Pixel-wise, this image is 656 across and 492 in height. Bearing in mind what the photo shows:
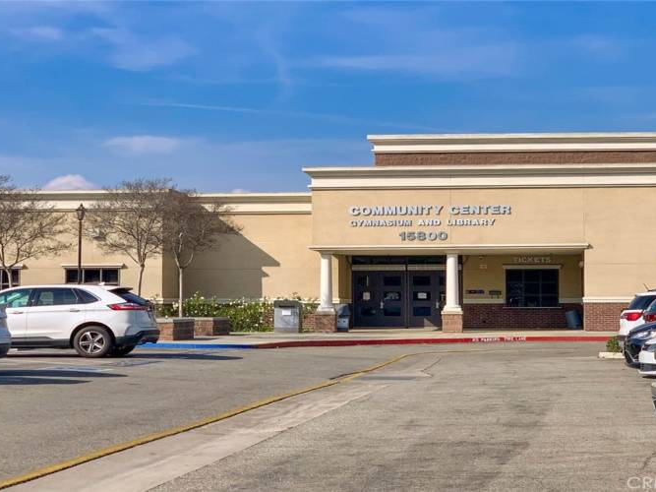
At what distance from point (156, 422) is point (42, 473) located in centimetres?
339

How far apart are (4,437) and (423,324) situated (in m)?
33.0

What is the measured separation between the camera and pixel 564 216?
38.5 m

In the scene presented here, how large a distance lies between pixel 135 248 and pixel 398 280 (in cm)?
1130

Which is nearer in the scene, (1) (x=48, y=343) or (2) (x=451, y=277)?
(1) (x=48, y=343)

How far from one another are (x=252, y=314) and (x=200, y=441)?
99.0 feet

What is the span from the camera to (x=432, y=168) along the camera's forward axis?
1535 inches

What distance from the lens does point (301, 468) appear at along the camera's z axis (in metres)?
8.98

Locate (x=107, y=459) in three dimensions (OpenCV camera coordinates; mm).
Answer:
(-2143, 2072, 9675)

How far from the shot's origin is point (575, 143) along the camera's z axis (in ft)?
139

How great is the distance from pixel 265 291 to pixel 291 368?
2218 cm

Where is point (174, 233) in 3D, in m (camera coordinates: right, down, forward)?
(-6.15, -0.49, 39.83)

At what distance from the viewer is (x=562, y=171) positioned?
3844cm

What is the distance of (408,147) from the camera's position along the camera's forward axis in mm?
42831

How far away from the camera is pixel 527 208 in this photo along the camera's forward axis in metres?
38.8

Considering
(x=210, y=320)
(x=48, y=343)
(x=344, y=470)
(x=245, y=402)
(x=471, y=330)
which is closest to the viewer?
(x=344, y=470)

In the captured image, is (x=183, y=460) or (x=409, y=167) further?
(x=409, y=167)

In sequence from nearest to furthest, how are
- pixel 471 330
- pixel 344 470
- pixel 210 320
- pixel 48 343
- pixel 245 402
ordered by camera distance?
pixel 344 470
pixel 245 402
pixel 48 343
pixel 210 320
pixel 471 330

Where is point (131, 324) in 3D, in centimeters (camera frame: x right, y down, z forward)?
(-420, 167, 2121)

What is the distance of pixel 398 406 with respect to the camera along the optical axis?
13.6 meters

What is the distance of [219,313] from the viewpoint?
42.1 metres

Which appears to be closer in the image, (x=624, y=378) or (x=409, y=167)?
(x=624, y=378)

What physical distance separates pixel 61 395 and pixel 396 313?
96.9 ft
